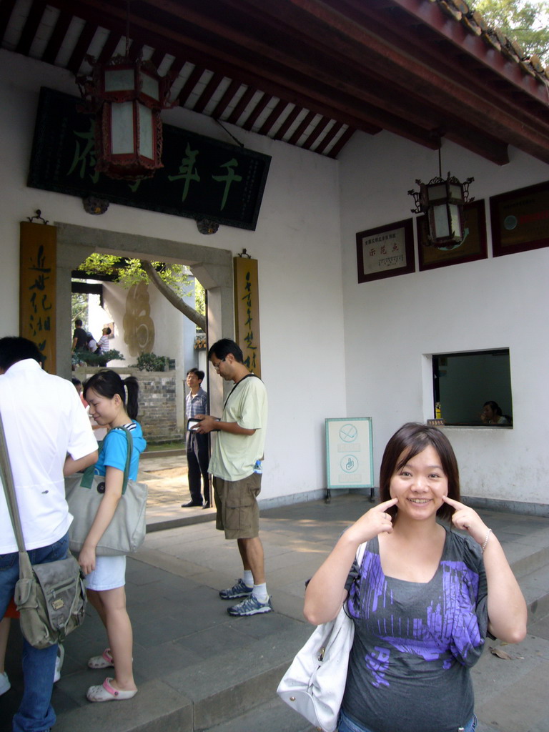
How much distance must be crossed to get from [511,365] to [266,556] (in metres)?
3.27

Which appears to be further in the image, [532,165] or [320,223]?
[320,223]

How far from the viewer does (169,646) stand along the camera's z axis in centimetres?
329

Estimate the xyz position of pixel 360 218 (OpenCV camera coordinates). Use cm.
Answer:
(111, -190, 774)

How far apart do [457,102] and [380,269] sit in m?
2.87

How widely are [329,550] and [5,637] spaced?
312 cm

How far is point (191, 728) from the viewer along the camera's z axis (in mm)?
2676

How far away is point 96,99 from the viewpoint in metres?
4.05

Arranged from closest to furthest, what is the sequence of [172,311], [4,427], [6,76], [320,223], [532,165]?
[4,427]
[6,76]
[532,165]
[320,223]
[172,311]

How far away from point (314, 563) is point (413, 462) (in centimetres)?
349

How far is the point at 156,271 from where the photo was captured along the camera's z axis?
13.0 meters

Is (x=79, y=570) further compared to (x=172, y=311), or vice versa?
(x=172, y=311)

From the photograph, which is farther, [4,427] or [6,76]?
[6,76]

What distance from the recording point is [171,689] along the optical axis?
110 inches

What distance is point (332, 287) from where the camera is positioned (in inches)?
309

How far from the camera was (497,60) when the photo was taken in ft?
15.1

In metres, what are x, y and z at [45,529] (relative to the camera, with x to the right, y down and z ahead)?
(-0.86, 0.62, 2.27)

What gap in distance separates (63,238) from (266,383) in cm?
274

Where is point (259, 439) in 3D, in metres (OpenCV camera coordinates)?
(-0.09, 0.47, 3.83)

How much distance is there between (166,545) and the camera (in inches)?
219

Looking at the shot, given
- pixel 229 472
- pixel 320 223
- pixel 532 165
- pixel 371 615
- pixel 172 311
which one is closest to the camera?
pixel 371 615

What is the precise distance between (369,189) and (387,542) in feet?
21.8

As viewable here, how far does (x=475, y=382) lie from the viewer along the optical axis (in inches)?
380
